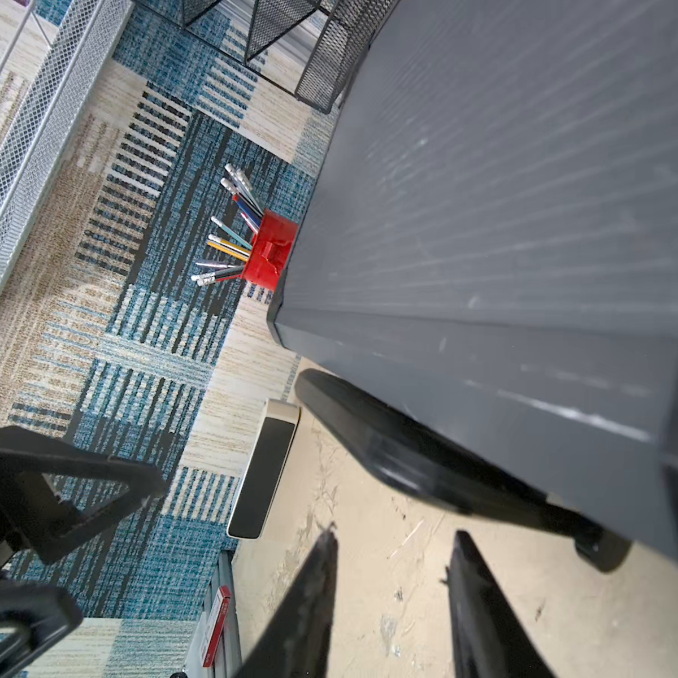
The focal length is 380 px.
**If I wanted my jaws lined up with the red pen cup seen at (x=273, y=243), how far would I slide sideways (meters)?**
0.147 meters left to line up with the red pen cup seen at (x=273, y=243).

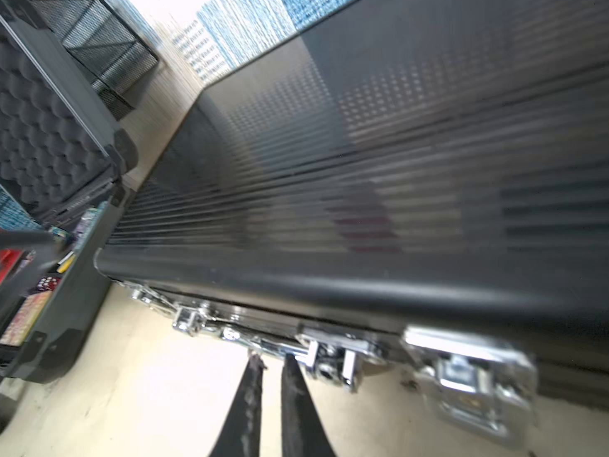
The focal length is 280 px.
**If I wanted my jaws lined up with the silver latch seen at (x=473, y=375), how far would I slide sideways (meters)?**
0.055 meters right to line up with the silver latch seen at (x=473, y=375).

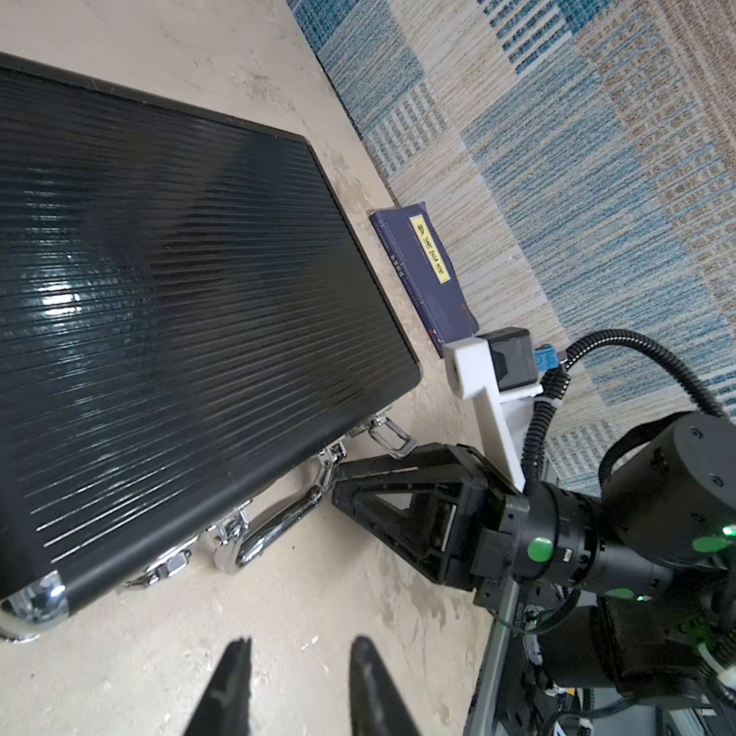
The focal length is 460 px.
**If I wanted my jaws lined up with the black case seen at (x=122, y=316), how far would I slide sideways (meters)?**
0.074 meters left to line up with the black case seen at (x=122, y=316).

